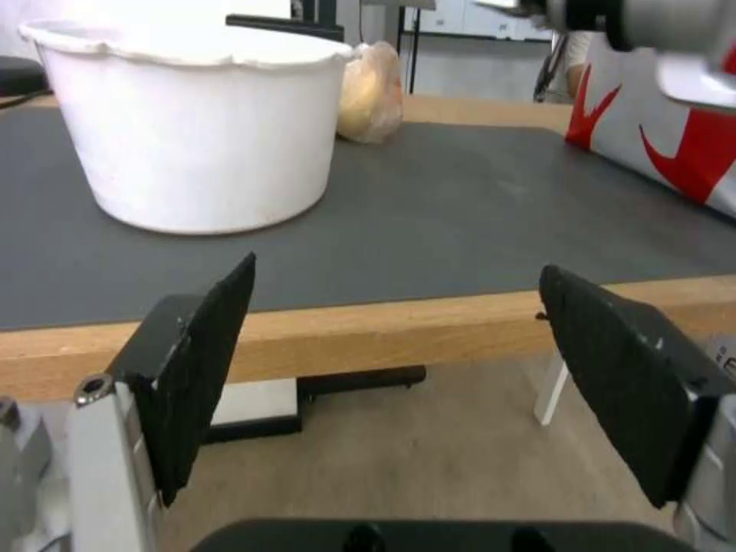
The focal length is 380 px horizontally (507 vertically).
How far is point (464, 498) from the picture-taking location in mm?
1023

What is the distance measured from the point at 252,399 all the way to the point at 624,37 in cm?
109.5

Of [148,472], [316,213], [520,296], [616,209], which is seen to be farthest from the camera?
[616,209]

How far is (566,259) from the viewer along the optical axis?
0.938ft

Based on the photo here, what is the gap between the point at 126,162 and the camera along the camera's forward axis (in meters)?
0.23

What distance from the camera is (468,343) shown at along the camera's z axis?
9.08 inches

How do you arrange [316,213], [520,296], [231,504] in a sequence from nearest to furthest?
[520,296] → [316,213] → [231,504]

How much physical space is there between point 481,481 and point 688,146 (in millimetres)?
872

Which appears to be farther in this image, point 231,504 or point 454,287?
point 231,504

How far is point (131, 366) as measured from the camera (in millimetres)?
78

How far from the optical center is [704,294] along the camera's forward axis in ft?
0.88

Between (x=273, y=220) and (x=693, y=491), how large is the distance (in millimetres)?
248

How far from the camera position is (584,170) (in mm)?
469

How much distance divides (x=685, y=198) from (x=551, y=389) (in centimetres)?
90.5

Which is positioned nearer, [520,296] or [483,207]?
[520,296]

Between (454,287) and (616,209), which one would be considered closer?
(454,287)

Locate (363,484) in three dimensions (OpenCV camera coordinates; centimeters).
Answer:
(-1.1, 43.1, 102.4)

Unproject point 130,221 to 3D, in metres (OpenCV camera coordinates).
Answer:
(-0.164, -0.028, 0.256)

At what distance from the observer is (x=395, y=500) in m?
1.00

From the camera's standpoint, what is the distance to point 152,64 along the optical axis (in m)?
0.20

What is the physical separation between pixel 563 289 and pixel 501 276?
15.4 cm

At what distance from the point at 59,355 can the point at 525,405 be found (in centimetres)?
135.8

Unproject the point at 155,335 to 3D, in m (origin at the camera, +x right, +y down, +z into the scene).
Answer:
(-0.049, 0.010, 0.086)
